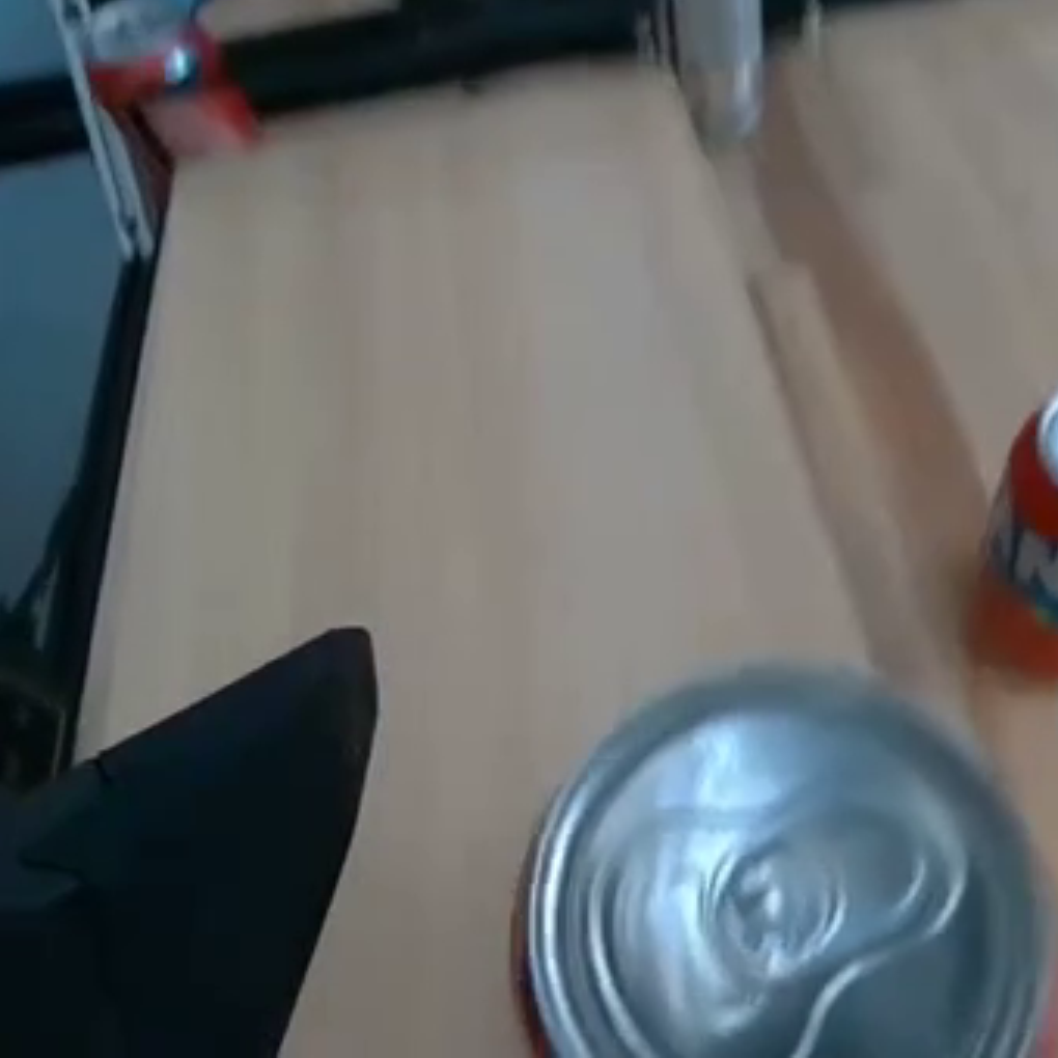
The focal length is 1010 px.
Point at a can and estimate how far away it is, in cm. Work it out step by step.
Pixel: (779, 866)
Opposite edges: (527, 860), (1034, 860)
Size in pixels = 1034 - 527 = 507 px
True size ≈ 5.5 cm
Distance from the camera = focal length · true size / size in pixels = 1010 · 5.5 / 507 = 11.0 cm
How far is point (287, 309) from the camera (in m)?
0.338
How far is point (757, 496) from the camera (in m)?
0.277
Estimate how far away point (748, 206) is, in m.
0.562
